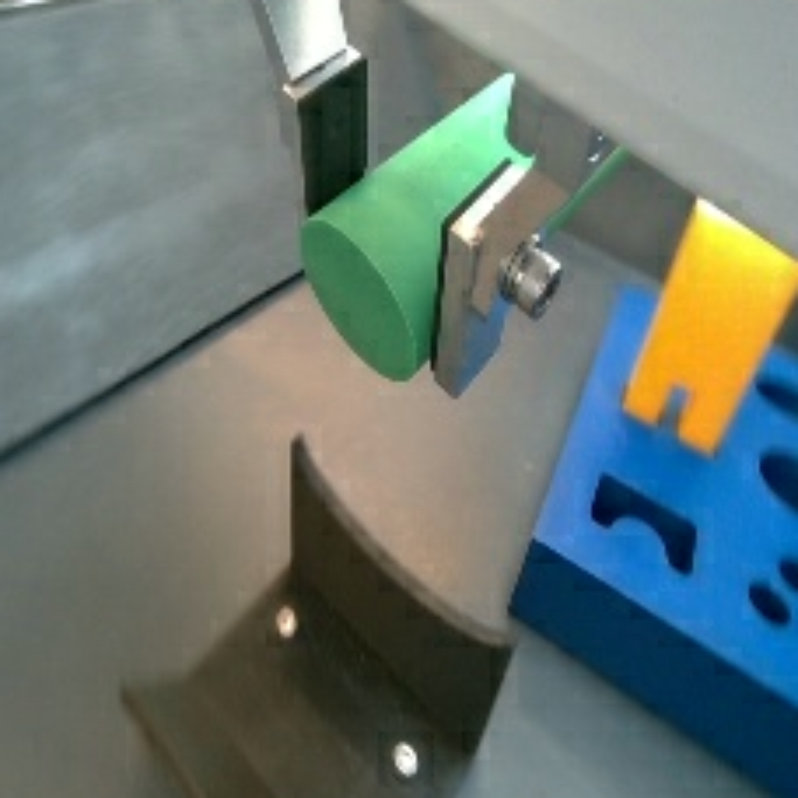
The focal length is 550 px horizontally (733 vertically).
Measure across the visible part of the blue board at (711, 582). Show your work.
Real size ≈ 23.5 cm
Opposite edges: (665, 713), (792, 357)
Size in pixels = √((792 - 665)² + (713 - 357)²) = 378 px
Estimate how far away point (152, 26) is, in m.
0.433
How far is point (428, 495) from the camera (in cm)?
34.9
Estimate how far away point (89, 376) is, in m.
0.364
